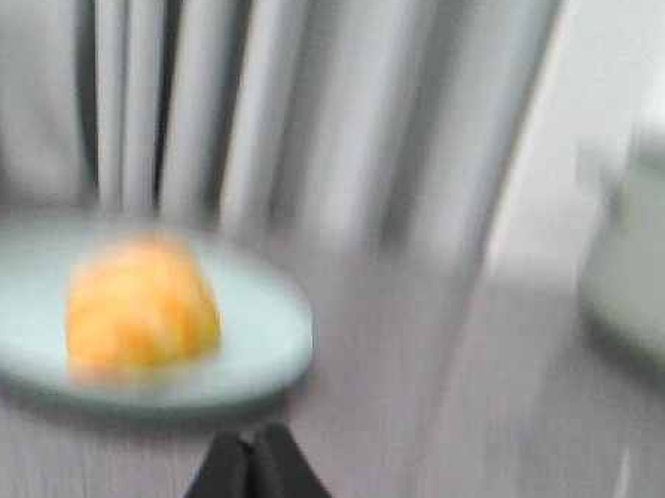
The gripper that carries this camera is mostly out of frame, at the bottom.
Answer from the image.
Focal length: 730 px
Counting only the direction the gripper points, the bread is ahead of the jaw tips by 0.24 m.
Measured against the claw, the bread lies left.
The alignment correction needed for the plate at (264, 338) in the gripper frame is 0.01 m to the right and 0.11 m down.
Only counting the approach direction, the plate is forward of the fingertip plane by 0.30 m.
